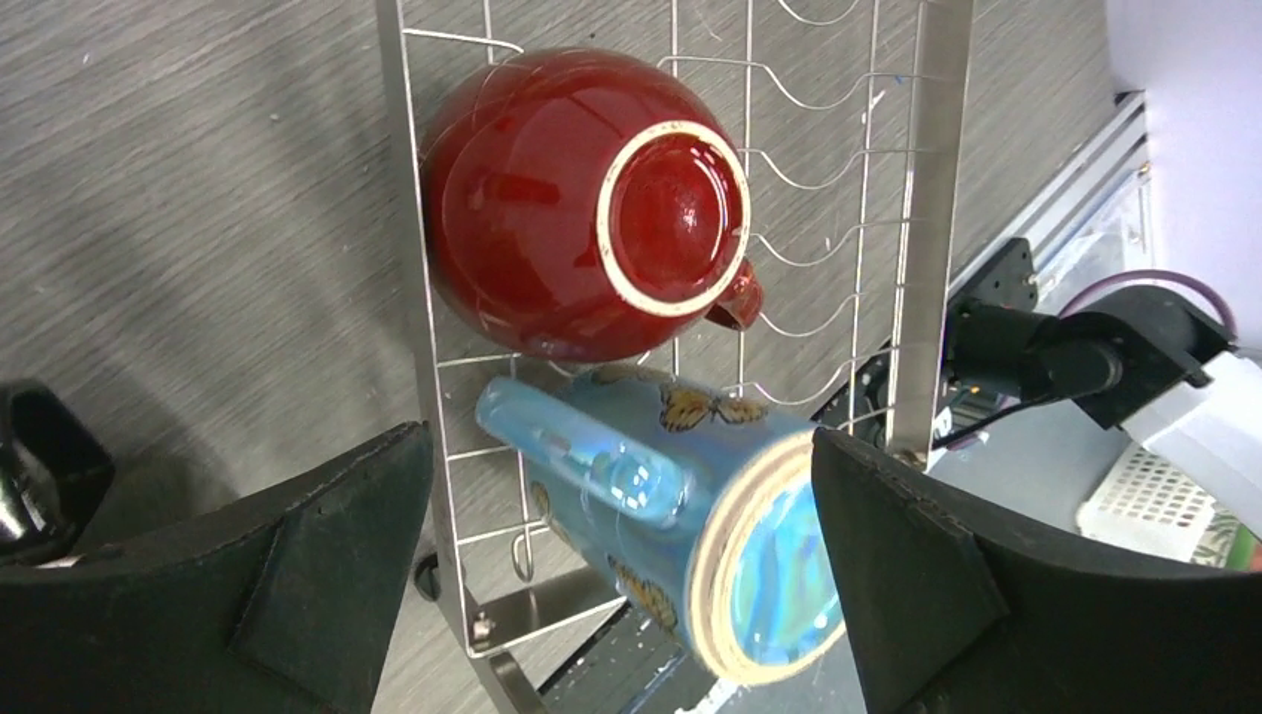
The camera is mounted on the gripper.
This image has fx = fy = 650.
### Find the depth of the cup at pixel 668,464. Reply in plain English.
In camera coordinates, the cup at pixel 668,464 has a depth of 7.2 in.

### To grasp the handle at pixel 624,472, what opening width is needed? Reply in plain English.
The handle at pixel 624,472 measures 0.8 in across.

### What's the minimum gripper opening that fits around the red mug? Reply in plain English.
The real-world width of the red mug is close to 4.0 in.

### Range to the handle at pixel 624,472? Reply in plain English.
Measured from the camera, the handle at pixel 624,472 is 7.1 in away.

